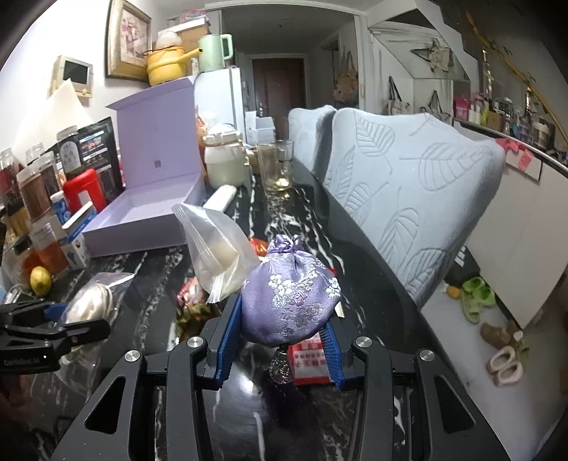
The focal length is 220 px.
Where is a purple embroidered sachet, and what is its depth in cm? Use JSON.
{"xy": [290, 295], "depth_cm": 10.0}
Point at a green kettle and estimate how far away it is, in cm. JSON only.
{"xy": [212, 60], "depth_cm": 80.7}
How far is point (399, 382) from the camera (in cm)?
6.3
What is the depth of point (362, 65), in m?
1.34
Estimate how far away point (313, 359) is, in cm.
16.3
